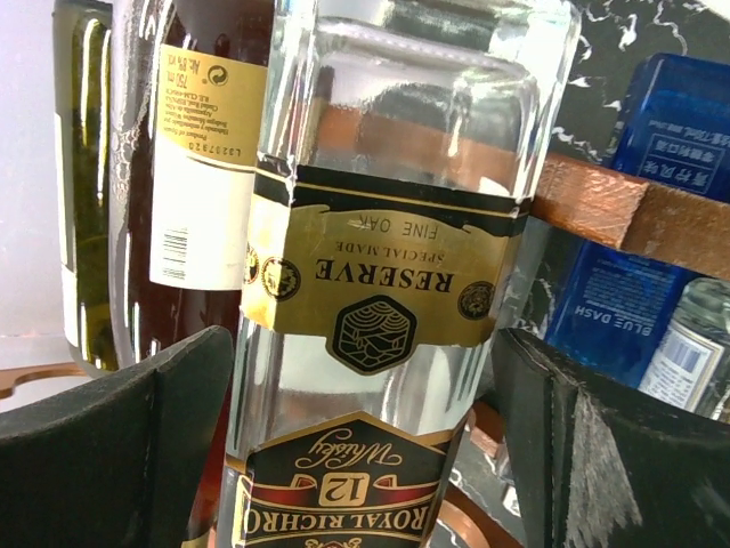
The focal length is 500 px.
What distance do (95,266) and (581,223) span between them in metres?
0.24

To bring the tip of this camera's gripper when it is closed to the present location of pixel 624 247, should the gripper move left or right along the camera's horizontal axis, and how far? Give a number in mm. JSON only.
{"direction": "right", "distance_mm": 55}

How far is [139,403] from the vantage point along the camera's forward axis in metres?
0.09

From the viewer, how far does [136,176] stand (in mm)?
174

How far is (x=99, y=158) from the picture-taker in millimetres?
241

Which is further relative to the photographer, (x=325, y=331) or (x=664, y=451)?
(x=325, y=331)

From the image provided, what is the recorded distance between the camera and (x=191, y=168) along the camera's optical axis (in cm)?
16.7

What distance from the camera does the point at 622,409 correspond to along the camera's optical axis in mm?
81

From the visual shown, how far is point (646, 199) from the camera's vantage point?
0.320 feet

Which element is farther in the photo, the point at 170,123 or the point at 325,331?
the point at 170,123

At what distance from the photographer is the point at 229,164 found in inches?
6.63

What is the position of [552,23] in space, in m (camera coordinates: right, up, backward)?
(0.037, 0.049, -0.095)

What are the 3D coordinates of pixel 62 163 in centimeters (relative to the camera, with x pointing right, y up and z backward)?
(-14.8, 5.4, -24.8)

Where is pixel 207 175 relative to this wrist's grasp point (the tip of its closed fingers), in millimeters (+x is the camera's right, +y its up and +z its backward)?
(-52, 52, -19)

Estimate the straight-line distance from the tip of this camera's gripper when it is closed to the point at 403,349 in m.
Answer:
0.04

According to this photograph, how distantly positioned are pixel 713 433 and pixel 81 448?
92 mm

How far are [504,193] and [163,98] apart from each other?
116 mm

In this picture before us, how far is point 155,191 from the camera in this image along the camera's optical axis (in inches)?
6.74

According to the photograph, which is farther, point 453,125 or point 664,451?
point 453,125

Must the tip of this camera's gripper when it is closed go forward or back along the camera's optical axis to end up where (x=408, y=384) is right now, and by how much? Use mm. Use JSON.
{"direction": "back", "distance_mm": 33}

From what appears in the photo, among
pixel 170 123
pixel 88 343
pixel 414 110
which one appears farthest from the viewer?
pixel 88 343

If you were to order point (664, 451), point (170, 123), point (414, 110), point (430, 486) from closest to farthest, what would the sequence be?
point (664, 451) < point (414, 110) < point (430, 486) < point (170, 123)

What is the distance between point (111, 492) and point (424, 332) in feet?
0.22

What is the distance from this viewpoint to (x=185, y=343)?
0.12 metres

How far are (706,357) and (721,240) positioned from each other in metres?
0.17

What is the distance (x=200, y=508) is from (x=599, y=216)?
23.7cm

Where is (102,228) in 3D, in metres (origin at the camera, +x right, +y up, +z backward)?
(-0.131, 0.022, -0.253)
